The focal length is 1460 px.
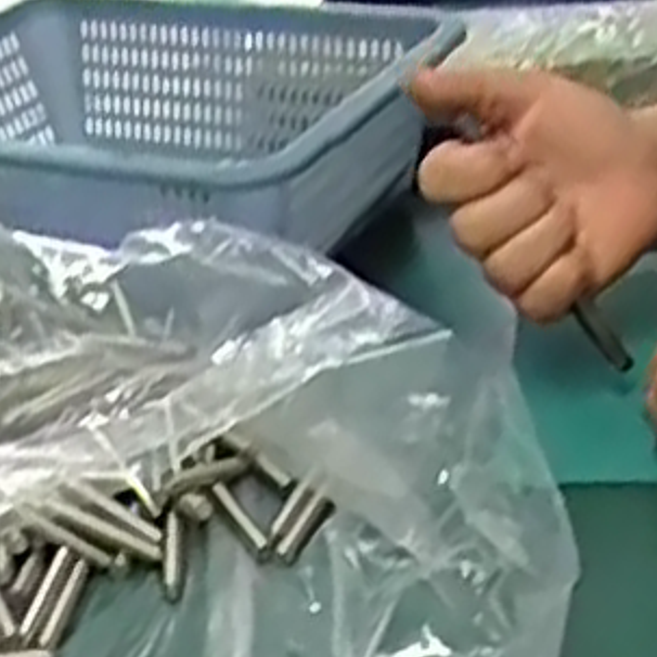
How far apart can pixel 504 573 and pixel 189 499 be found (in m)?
0.137

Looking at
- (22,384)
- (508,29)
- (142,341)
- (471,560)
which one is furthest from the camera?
(508,29)

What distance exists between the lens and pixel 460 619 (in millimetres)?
490

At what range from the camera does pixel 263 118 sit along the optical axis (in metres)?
0.948

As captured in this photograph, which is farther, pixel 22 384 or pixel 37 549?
pixel 22 384

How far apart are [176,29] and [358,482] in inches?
18.11

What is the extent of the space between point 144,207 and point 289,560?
222 mm

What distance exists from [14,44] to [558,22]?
0.351m

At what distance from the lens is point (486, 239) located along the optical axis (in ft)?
1.969

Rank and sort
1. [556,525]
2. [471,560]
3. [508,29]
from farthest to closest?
[508,29], [471,560], [556,525]

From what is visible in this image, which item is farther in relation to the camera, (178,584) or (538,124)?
(538,124)

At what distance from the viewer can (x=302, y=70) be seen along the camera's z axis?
90.9cm

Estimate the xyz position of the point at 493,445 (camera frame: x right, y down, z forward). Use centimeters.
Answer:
(5.4, 3.9, 48.0)

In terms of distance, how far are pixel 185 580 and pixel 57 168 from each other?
249mm

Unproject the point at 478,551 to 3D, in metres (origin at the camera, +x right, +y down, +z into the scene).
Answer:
(0.052, 0.077, 0.500)

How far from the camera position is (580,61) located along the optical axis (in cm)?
91.3

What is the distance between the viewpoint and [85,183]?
70.0 centimetres

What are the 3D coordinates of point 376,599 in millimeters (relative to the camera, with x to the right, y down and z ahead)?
(16, 93, 497)

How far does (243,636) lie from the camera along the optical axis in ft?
1.658

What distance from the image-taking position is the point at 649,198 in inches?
25.39

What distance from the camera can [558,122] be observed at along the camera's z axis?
2.089ft

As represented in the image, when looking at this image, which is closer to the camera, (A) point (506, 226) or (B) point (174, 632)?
(B) point (174, 632)

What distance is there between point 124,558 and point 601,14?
1.873 feet
